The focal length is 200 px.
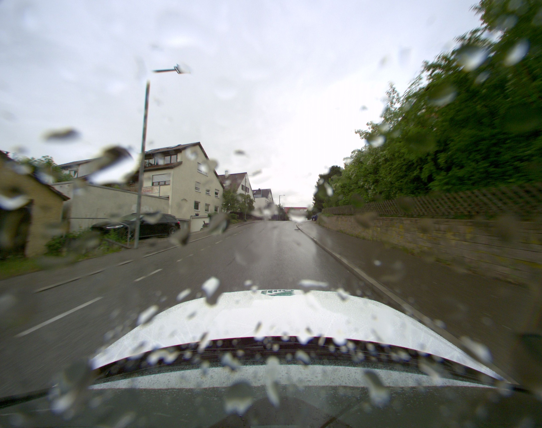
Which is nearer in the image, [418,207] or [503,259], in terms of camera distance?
[503,259]

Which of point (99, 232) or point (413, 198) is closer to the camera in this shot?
point (413, 198)

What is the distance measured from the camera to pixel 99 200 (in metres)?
10.8

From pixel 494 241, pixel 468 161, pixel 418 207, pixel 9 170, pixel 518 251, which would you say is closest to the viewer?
pixel 518 251

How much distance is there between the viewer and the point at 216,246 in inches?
381

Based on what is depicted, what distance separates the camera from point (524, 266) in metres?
3.61

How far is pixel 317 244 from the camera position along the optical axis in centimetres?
1036

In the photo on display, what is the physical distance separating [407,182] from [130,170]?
29185 mm

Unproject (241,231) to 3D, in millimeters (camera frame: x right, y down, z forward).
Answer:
(-2867, 1573, 17257)

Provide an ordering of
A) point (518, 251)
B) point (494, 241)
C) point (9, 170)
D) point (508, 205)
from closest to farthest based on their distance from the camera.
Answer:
point (518, 251), point (494, 241), point (508, 205), point (9, 170)

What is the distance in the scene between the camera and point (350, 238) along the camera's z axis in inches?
432

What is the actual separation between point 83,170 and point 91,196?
2488 centimetres

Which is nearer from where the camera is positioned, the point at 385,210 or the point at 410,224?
the point at 410,224

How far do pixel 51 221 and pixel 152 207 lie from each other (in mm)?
5337

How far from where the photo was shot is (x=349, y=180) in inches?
570

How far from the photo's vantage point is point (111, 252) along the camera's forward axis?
26.6 feet

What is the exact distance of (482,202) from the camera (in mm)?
4522

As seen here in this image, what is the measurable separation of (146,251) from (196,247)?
1.95 m

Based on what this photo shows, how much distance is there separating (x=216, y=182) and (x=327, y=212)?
20030mm

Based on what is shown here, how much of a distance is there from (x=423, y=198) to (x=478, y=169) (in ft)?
4.54

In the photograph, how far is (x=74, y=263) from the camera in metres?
6.15

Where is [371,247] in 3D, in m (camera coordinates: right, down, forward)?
(3.79, 1.36, 7.94)

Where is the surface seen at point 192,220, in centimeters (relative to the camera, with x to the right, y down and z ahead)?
(-1048, 96, 2597)
